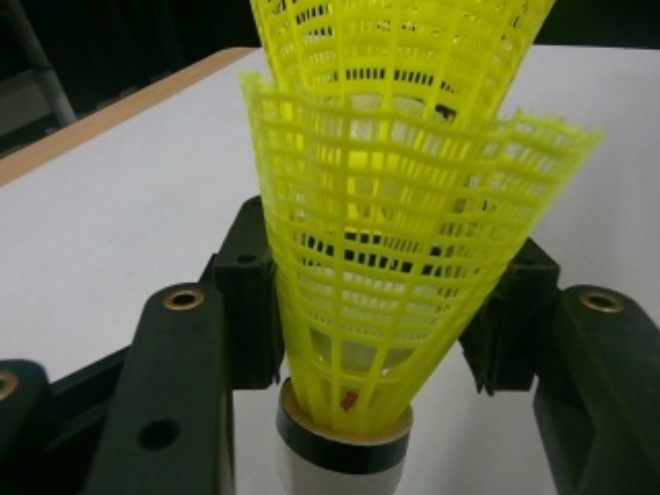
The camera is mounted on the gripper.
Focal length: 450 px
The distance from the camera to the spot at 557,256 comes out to 8.3 inches.
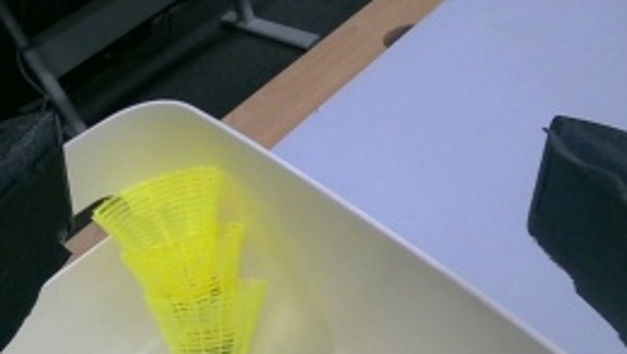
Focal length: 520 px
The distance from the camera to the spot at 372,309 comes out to 8.5 inches.
